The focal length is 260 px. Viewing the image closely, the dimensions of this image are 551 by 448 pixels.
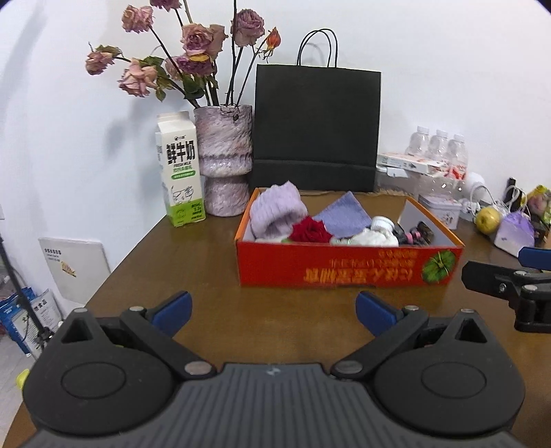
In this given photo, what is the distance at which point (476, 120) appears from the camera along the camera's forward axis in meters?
0.517

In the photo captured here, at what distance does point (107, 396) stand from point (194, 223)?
51.4 centimetres

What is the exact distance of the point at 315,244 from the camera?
0.308m

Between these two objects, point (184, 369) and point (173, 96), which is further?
point (173, 96)

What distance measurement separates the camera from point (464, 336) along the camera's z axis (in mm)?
75

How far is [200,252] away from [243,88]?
38.9 cm

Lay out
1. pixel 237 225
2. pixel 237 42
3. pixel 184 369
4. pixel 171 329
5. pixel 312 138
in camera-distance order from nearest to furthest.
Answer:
pixel 184 369
pixel 171 329
pixel 237 42
pixel 312 138
pixel 237 225

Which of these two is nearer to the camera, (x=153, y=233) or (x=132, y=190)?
(x=153, y=233)

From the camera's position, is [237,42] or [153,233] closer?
[237,42]

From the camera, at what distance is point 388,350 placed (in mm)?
65

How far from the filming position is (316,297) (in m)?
0.327

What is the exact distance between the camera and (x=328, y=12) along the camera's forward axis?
17.59 inches

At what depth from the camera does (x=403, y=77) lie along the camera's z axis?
1.647 feet

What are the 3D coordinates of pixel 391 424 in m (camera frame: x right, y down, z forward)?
(0.024, 0.040, 0.037)

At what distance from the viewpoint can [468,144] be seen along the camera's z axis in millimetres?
552

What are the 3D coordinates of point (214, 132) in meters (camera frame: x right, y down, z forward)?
(-0.117, -0.193, 0.474)

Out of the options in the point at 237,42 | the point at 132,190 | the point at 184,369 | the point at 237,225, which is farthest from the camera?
the point at 132,190

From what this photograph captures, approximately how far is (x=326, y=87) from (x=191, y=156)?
0.302 m

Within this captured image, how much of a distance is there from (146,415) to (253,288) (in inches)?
12.09

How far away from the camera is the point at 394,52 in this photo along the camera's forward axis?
0.476 metres

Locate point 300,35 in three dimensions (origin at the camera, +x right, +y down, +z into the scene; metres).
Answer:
(0.062, -0.462, 0.481)

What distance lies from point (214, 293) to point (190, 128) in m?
0.324

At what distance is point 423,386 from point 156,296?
34.3 centimetres
